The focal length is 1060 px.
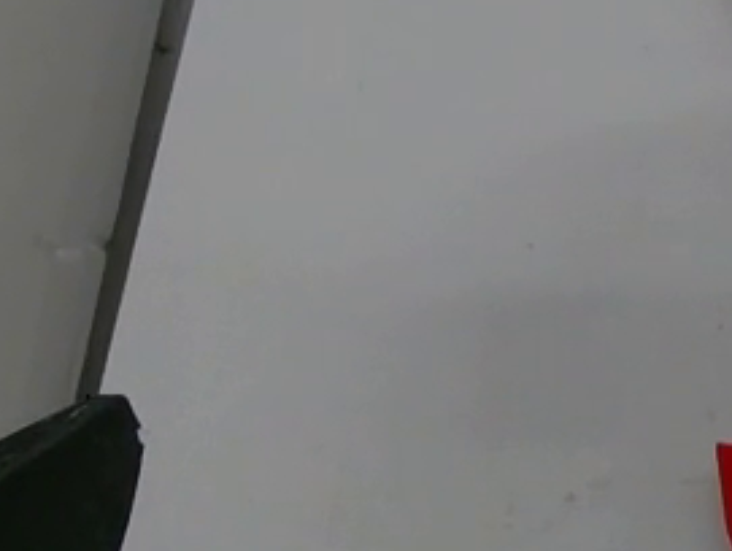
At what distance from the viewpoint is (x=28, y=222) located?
0.484 m

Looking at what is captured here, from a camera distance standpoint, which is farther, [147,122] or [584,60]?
[147,122]

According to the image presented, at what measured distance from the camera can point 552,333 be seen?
274 millimetres

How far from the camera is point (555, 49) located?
30.7 centimetres

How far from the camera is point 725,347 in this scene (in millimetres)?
241

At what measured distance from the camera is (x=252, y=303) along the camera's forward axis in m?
0.354

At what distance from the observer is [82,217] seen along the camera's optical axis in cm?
50.9

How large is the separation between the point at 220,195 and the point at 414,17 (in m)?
0.094

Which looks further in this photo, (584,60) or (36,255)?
(36,255)

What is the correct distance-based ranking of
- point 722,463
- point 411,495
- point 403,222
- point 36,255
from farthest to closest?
point 36,255 → point 403,222 → point 411,495 → point 722,463

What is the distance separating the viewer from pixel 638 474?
0.244 meters

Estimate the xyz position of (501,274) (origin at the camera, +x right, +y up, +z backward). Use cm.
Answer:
(3.8, 0.0, -29.1)

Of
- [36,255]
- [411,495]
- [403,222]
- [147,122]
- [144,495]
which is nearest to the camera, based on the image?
[411,495]

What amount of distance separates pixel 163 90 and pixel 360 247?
263mm

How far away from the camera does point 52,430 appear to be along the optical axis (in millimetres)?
132

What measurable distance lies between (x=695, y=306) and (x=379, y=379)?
0.319 ft

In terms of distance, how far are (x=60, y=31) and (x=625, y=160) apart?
326mm

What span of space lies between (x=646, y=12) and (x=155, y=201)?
0.201 metres

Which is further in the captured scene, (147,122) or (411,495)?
(147,122)

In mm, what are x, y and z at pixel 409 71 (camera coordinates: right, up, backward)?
(15, 66, -344)

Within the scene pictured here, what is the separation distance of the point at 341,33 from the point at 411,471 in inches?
6.42

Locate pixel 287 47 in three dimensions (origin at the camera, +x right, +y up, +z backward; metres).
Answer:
(-0.027, 0.082, -0.390)

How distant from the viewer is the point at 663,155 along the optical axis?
10.63 inches
